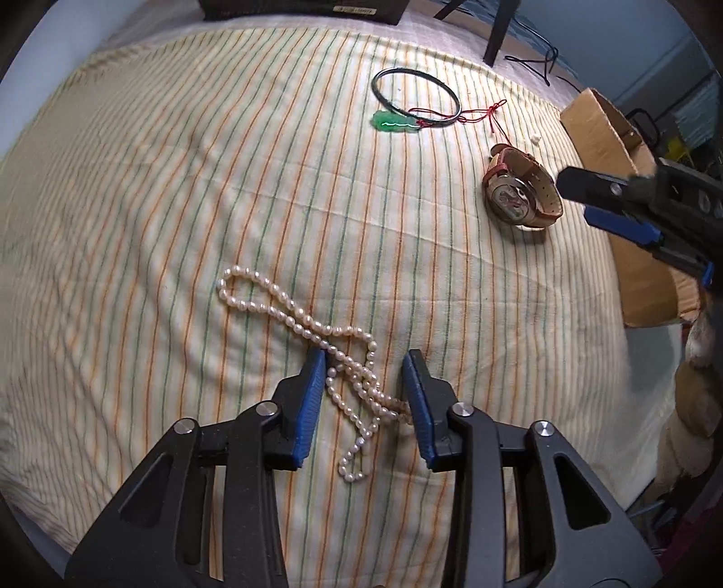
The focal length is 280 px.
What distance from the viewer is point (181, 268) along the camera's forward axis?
110 millimetres

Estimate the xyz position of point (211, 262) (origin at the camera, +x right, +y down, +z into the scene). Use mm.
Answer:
(-69, -11, 114)

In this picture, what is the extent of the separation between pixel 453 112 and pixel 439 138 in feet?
0.130

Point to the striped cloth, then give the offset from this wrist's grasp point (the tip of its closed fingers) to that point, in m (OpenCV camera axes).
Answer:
(180, 225), offset (-0.090, -0.064, -0.016)

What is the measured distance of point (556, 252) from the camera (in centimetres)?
16.1

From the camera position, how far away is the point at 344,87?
15.9 cm

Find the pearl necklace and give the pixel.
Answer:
(312, 326)

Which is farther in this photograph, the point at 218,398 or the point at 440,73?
the point at 440,73

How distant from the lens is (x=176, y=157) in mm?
122

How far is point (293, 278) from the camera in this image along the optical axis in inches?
4.78

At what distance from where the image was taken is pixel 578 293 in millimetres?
158

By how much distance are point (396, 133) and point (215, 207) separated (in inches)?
4.53

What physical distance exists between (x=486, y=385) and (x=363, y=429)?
2.64 inches

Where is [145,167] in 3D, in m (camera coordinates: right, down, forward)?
(-0.128, -0.069, 0.115)

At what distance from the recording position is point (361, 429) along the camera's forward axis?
0.112 metres

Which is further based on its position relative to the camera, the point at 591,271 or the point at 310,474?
the point at 591,271

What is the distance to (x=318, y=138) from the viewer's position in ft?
0.468

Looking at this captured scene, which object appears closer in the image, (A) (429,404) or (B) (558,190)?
(A) (429,404)

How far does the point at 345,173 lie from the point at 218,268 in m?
0.081
